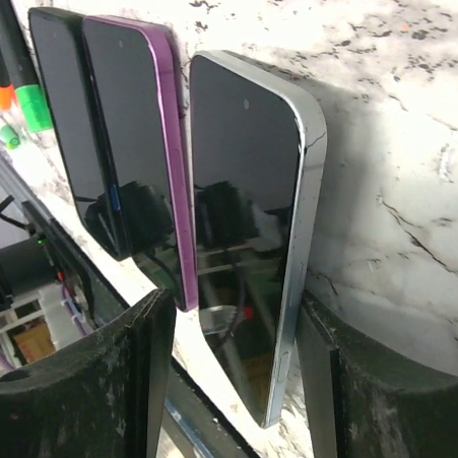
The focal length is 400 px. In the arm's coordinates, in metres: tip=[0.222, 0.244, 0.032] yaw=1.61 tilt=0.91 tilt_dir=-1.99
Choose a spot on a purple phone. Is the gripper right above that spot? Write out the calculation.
Purple phone: pixel (129, 51)
Spot straight below the gripper: (244, 293)
Error right in the image ≈ -0.070 m
Error up in the image ≈ 0.082 m
Image right, in the arm's axes = (cos(yaw), sin(yaw)) = (cos(1.61), sin(1.61)) = (-0.039, 0.999)
Image up, in the arm's axes = (-sin(yaw), cos(yaw)) = (-0.999, -0.039)
Move = error right · image right + error up · image up = -0.070 · (-0.039, 0.999) + 0.082 · (-0.999, -0.039) = (-0.079, -0.073) m
New position = tip + move = (0.222, 0.244) + (-0.079, -0.073) = (0.143, 0.171) m
Length of the move = √((-0.079)² + (-0.073)²) = 0.108 m
Lined up (within 0.02 m)? 0.108 ≥ 0.02, so no
